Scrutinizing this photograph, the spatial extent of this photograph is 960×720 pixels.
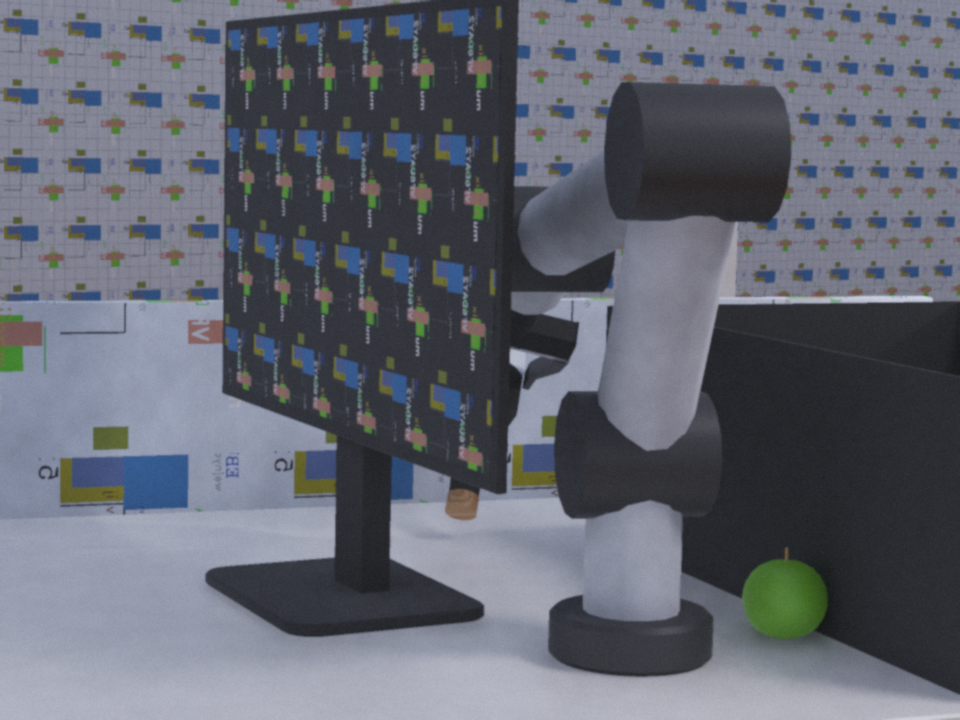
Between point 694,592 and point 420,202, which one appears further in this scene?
point 694,592

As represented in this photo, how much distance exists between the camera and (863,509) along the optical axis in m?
1.522

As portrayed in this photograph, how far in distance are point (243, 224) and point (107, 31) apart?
2.879 metres

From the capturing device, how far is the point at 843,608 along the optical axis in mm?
1550

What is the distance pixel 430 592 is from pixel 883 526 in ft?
1.224

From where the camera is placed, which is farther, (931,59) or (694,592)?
(931,59)

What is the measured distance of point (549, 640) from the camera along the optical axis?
4.888 feet

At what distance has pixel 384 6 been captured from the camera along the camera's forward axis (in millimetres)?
1538

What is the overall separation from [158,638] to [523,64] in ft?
12.682

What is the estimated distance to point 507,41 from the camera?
1364mm

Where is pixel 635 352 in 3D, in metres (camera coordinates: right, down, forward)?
(0.107, -0.005, 1.401)

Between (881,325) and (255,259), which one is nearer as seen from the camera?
(255,259)

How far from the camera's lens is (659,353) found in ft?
4.576

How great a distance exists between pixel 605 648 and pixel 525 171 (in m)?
3.906

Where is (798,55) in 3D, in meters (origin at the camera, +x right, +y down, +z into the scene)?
(0.907, -0.868, 5.809)

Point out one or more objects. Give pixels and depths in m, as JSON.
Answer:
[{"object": "monitor", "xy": [371, 276], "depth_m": 1.573}]

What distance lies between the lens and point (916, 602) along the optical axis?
146.1 centimetres

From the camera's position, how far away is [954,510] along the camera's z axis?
1417 mm
